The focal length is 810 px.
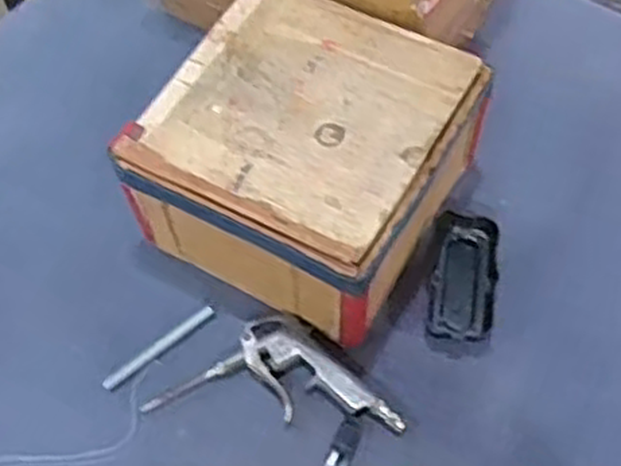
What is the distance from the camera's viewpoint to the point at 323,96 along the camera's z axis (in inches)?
24.50

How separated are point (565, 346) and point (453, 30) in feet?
1.070

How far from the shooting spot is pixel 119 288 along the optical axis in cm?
69.1

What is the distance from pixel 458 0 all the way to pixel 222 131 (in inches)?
10.94

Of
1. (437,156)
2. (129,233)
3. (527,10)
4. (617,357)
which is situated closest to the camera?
(437,156)

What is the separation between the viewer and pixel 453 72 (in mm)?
629

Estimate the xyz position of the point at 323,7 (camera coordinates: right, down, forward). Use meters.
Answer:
(0.011, -0.186, 0.667)

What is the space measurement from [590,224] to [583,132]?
0.091 metres

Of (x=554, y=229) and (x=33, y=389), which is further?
(x=554, y=229)

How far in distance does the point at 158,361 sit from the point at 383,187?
22.7 cm

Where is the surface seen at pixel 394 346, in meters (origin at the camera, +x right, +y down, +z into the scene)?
(0.066, 0.090, 0.645)

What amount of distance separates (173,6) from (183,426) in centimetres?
44.0

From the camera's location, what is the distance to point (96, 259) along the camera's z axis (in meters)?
0.714

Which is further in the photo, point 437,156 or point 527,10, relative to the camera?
point 527,10

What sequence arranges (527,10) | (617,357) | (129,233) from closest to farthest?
1. (617,357)
2. (129,233)
3. (527,10)

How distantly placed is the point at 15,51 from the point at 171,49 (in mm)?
154

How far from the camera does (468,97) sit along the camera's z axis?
0.617 metres

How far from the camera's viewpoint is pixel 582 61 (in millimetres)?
800

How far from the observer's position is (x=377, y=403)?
24.41 inches

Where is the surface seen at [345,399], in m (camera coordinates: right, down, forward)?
(0.027, 0.127, 0.623)

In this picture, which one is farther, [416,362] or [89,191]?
[89,191]

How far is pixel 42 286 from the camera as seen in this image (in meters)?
0.701

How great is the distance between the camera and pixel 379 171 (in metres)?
0.586
